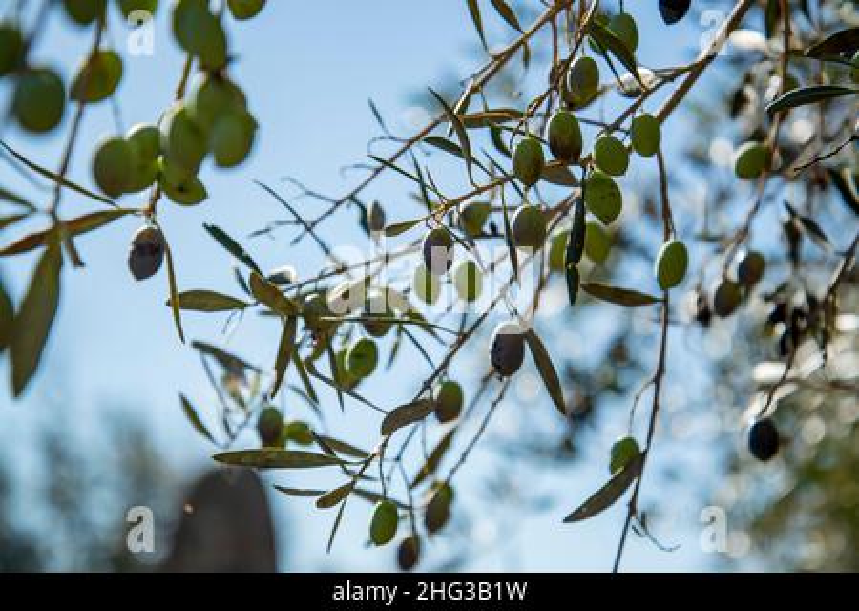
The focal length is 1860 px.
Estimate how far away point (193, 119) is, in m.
0.58
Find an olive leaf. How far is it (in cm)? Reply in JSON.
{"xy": [35, 317], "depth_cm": 57.9}
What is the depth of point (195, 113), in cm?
57.7
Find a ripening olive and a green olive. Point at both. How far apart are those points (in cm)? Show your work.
Ripening olive: at (184, 140), depth: about 58.4 cm
Green olive: at (39, 100), depth: about 55.2 cm
Offset in the image plane: about 4.0 cm
Depth offset = 58.4 - 55.2 = 3.2 cm
Straight-line distance = sqrt(offset in the image plane^2 + depth offset^2) = sqrt(4.0^2 + 3.2^2) = 5.1 cm
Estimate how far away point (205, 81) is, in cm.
57.6
